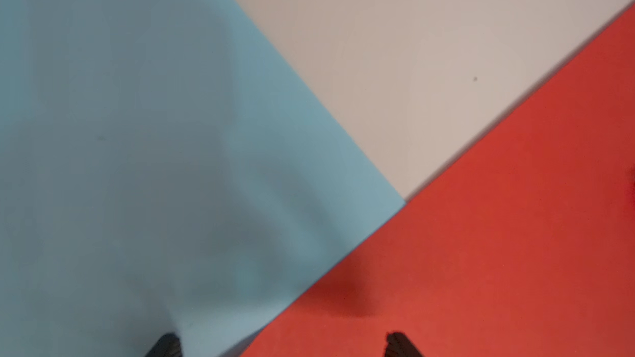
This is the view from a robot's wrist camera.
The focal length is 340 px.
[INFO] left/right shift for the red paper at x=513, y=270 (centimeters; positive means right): +8
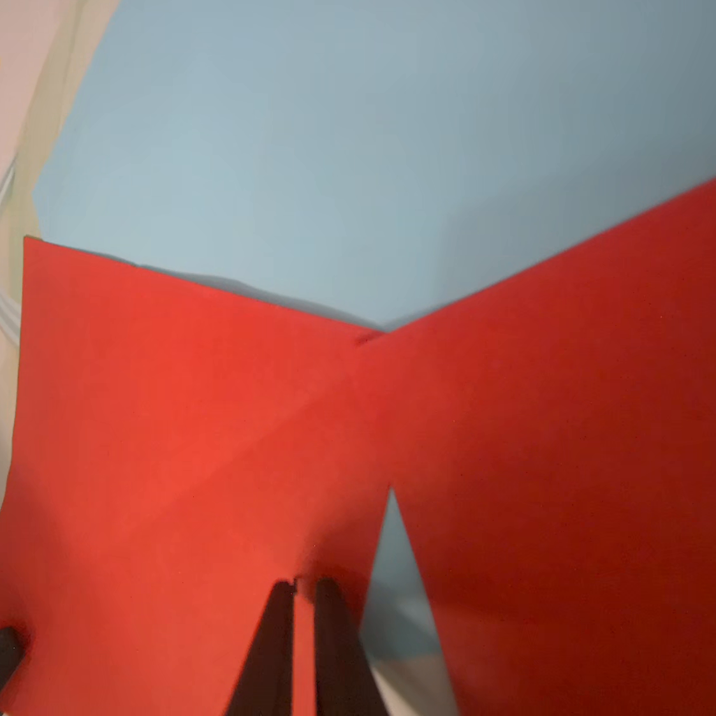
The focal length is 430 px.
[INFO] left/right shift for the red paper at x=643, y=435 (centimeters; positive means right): +5
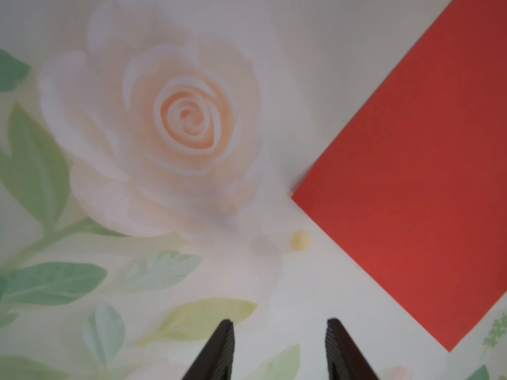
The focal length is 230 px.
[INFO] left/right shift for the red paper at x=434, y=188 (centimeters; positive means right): +9
